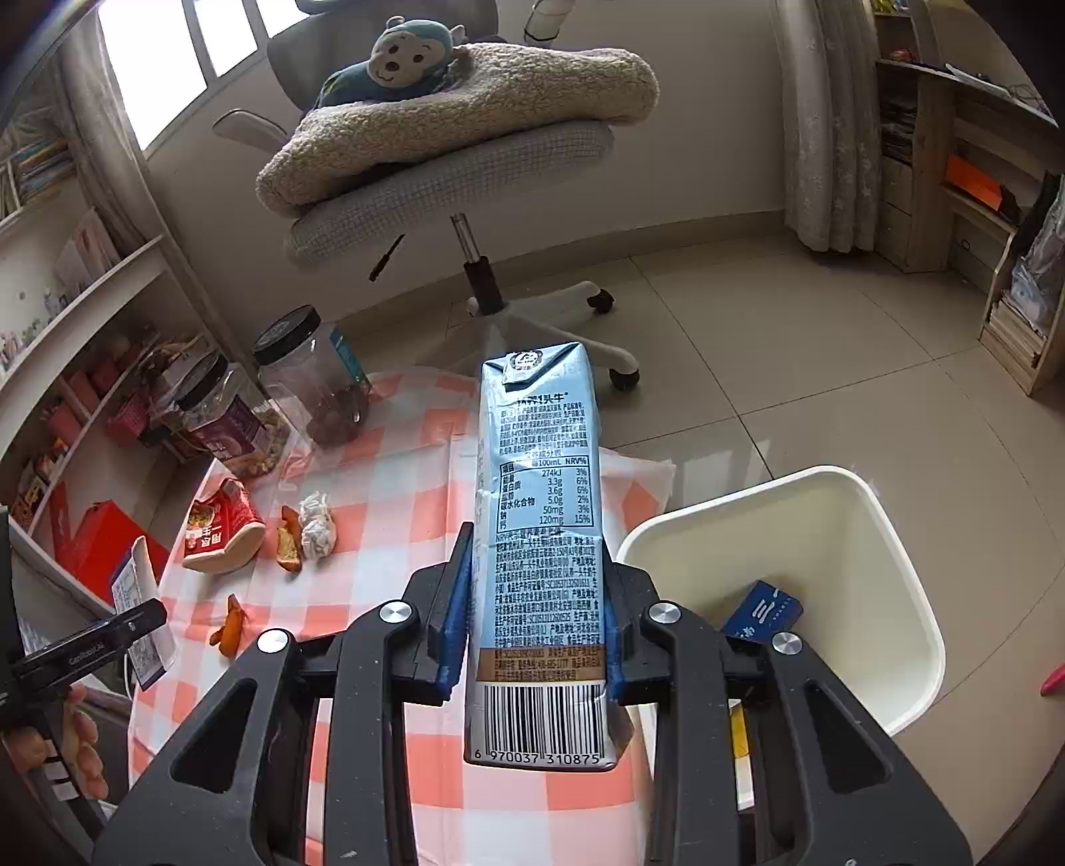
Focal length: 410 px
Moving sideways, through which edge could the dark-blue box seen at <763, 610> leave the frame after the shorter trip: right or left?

right

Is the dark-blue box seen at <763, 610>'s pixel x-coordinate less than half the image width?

no

